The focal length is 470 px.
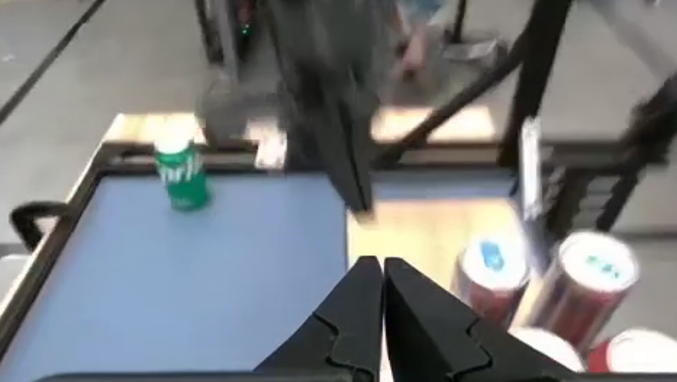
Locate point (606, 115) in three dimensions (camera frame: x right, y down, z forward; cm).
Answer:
(132.3, -37.2, 230.1)

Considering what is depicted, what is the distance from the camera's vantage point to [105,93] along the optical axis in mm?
2392

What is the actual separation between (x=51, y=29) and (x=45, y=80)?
63.6cm

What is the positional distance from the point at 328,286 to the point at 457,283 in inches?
11.94

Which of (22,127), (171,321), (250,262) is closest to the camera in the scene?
(171,321)

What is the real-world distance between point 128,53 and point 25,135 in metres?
0.828

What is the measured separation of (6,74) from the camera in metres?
2.479

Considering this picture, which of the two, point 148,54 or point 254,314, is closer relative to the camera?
point 254,314

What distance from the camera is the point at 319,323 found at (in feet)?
0.237

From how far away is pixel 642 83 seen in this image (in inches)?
100.90

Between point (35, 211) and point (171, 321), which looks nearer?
point (171, 321)

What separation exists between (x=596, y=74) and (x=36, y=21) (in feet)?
11.146

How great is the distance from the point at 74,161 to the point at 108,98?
1.645ft

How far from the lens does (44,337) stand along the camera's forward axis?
23.07 inches

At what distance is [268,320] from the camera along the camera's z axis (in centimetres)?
62.3

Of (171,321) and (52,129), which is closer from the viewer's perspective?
(171,321)

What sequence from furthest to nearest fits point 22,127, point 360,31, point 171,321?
point 22,127
point 171,321
point 360,31

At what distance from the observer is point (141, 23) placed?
2.992 meters

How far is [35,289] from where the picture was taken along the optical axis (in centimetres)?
63.3

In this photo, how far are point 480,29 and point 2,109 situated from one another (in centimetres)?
273.1

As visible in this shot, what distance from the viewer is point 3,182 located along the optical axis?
6.210ft

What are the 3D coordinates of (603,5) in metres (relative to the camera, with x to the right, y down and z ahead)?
(1.927, -1.347, 3.386)

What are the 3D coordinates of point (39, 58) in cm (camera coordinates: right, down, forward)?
(-167.4, -73.9, 261.1)
